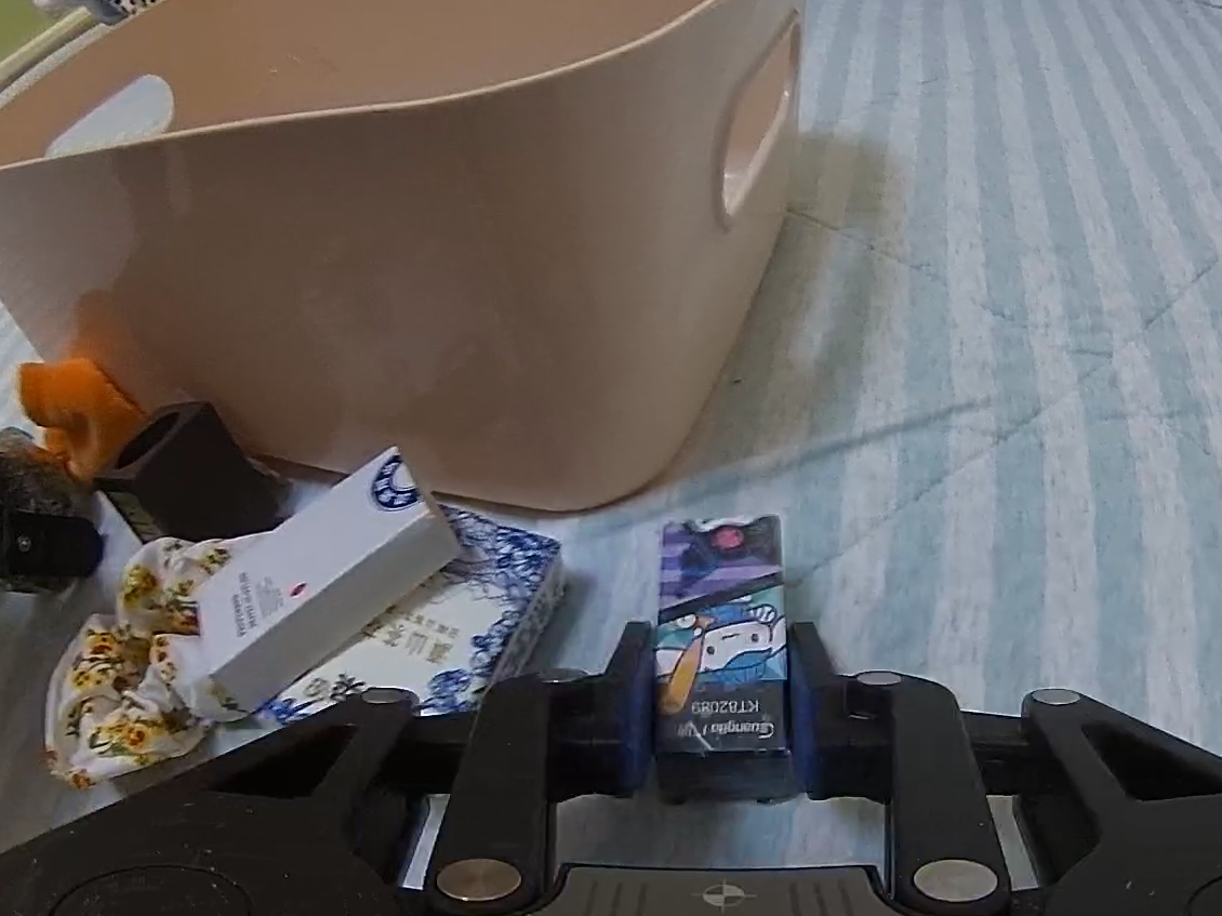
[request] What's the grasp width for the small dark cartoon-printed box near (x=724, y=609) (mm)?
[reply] 21
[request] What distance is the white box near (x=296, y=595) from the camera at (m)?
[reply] 0.143
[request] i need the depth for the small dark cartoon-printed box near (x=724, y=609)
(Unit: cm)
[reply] 13.2
